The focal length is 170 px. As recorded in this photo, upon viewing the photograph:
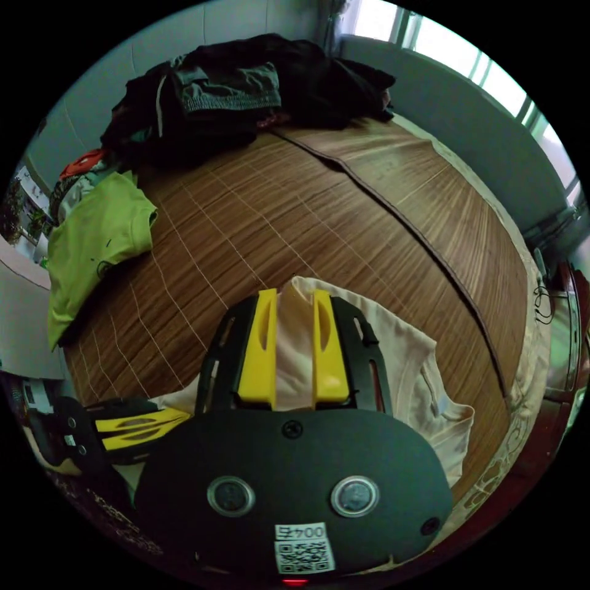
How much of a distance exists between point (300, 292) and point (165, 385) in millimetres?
205

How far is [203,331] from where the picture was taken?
0.181 metres

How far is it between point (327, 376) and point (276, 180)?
0.292m

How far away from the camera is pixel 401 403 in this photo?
167 millimetres

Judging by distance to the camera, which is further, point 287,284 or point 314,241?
point 314,241

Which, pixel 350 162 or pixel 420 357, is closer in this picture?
pixel 420 357

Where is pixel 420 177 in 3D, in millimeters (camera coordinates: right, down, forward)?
(297, -294, 282)

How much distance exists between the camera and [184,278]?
0.194 m

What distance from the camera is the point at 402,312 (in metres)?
0.199

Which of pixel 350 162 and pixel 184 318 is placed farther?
pixel 350 162

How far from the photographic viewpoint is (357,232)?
22.4 cm

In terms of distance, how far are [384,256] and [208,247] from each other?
0.242 m

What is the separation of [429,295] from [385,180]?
0.761 feet

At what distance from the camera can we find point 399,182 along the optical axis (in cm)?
26.2

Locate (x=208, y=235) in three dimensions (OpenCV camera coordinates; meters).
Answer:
(-0.123, -0.091, 0.211)

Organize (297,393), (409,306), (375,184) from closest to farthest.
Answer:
(297,393) < (409,306) < (375,184)

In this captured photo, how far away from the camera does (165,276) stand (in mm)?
193

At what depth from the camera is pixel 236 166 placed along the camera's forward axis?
0.250 m

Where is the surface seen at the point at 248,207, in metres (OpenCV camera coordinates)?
(-0.070, -0.136, 0.225)

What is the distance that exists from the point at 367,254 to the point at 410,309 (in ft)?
0.310

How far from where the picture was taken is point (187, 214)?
0.718 feet

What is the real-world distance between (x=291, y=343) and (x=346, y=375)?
4.37 inches

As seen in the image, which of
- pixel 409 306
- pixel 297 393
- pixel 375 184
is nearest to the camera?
pixel 297 393
